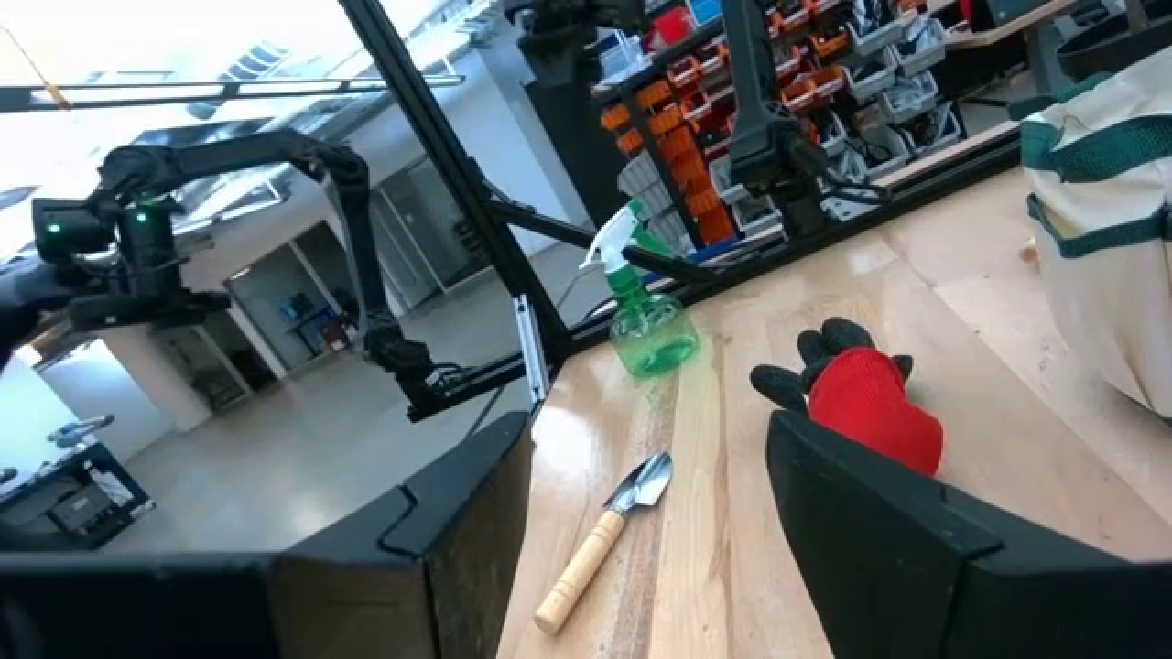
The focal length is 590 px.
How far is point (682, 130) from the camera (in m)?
2.553
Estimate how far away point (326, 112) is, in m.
4.954
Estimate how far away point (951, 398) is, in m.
0.369
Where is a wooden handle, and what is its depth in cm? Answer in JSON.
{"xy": [559, 603], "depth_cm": 36.4}
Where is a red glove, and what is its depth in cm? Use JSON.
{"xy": [852, 378], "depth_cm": 33.2}
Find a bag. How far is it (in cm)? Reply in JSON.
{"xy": [1096, 140], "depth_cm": 24.4}
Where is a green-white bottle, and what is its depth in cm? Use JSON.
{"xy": [652, 332], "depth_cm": 61.9}
